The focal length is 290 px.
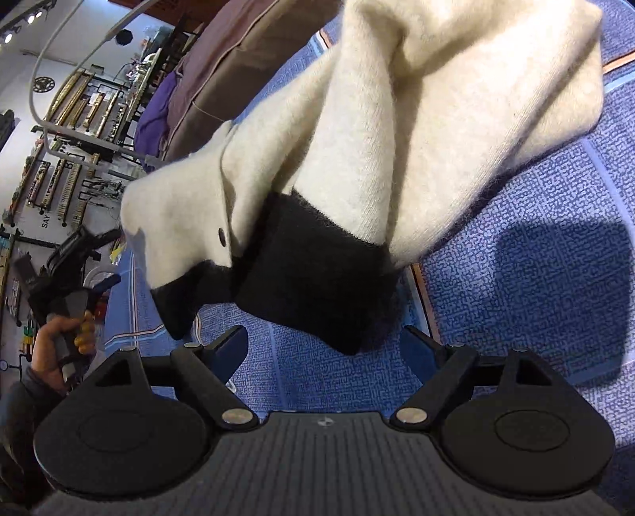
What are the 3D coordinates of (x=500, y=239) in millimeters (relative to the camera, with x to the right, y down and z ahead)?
(88, -8, 130)

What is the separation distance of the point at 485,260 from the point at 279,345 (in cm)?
16.9

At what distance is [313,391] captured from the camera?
199 millimetres

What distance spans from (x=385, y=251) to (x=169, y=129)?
0.897m

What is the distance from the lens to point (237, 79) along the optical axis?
656 mm

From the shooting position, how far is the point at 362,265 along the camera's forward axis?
0.539 ft

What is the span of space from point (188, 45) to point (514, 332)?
13.076 ft

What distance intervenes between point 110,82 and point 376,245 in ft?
17.859

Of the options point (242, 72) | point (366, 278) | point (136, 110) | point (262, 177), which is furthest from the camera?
point (136, 110)

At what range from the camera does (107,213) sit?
2673mm

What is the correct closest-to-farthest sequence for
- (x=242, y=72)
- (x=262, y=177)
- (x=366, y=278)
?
1. (x=366, y=278)
2. (x=262, y=177)
3. (x=242, y=72)

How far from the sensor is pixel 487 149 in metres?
0.128

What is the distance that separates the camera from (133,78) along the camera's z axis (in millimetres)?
2381

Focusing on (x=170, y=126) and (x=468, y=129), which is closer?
(x=468, y=129)

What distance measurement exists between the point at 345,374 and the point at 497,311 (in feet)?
0.345

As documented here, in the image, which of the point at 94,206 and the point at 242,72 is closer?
the point at 242,72

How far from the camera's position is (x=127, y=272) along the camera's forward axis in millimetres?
556

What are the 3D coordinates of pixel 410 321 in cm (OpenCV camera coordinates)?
(4.8, 3.7, 16.0)

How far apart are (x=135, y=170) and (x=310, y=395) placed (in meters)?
3.838

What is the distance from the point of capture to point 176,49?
2.644 metres

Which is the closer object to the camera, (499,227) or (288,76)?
(499,227)

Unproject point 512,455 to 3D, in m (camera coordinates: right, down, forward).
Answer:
(0.035, 0.037, 0.037)

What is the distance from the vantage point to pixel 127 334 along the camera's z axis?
20.12 inches
